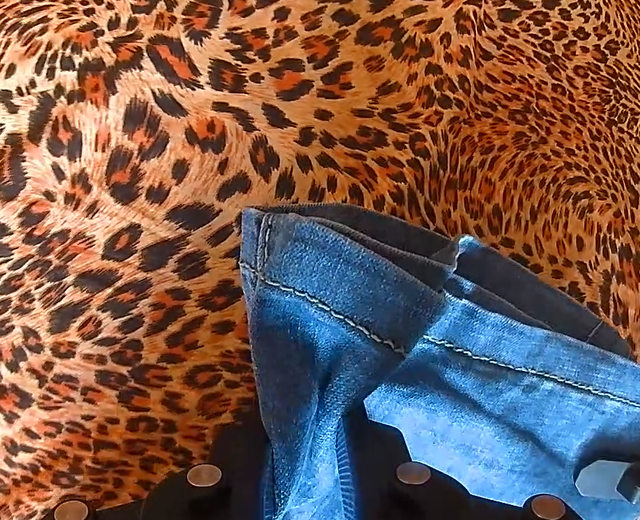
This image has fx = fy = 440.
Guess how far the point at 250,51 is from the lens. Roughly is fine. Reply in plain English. Estimated at 21 cm.
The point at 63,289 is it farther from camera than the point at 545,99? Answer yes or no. no
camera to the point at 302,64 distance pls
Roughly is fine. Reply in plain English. Its depth is about 22 cm.
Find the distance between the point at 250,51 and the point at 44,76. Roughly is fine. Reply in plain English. Best guess: 11 cm.
